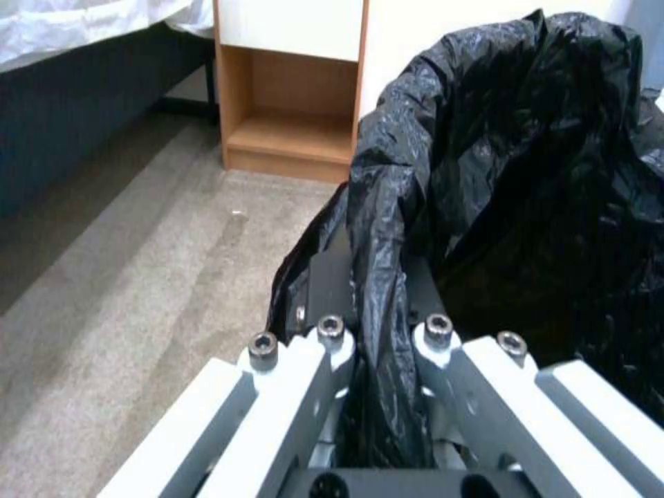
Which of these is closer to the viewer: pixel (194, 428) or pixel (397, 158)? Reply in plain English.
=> Pixel (194, 428) is closer to the camera.
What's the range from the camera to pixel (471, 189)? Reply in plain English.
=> Approximately 17.3 centimetres.
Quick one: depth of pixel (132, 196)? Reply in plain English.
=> It's 89.3 centimetres away.
